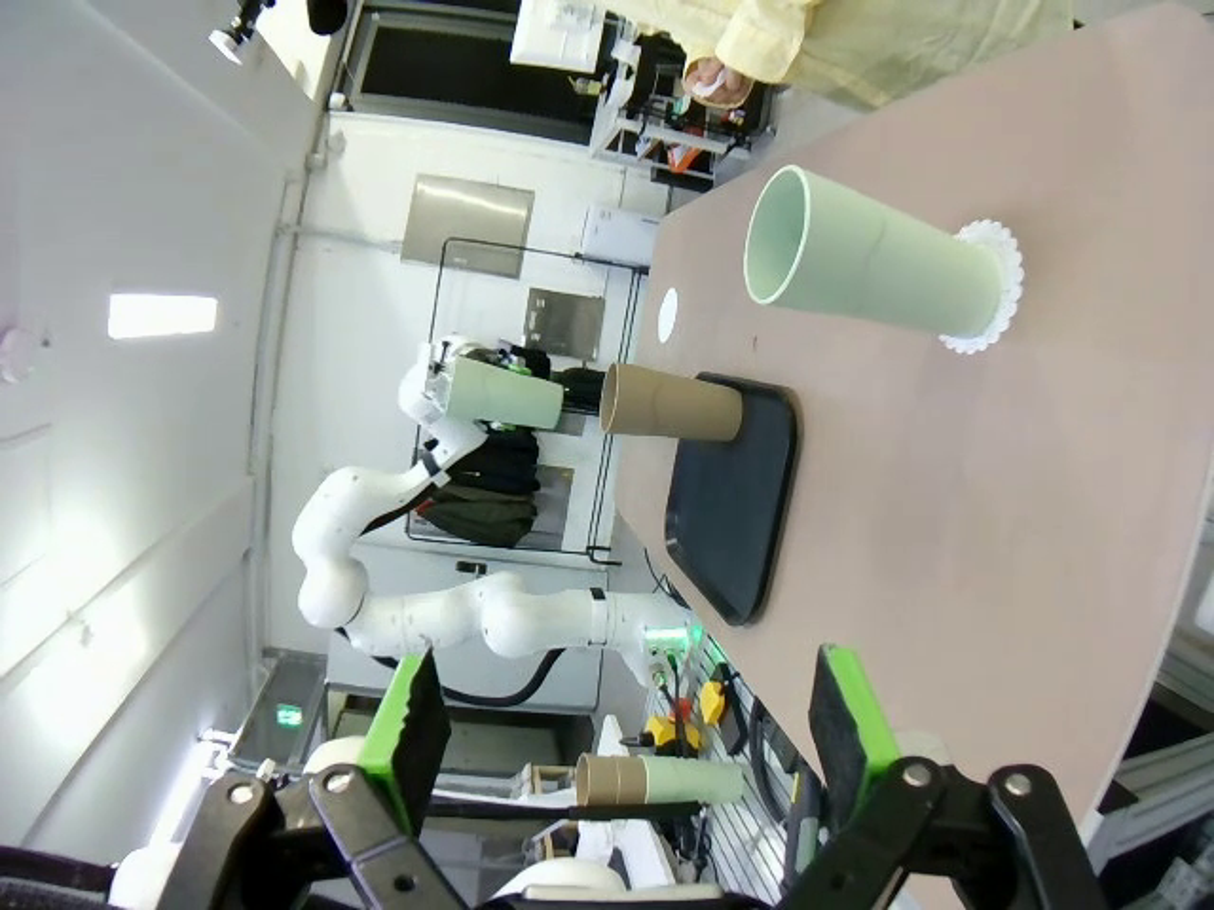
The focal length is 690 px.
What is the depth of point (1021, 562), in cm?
36.1
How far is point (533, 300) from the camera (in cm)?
442.8
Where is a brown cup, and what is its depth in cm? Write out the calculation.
Location: (647, 402)
Edges: (668, 436), (674, 376)
Size in pixels = sqrt((674 - 668)**2 + (436 - 376)**2) = 60 px
Actual size ~ 7.0 cm
Depth = focal length * actual size / size in pixels = 690 * 7.0 / 60 = 80.5 cm
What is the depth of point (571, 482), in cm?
476.2
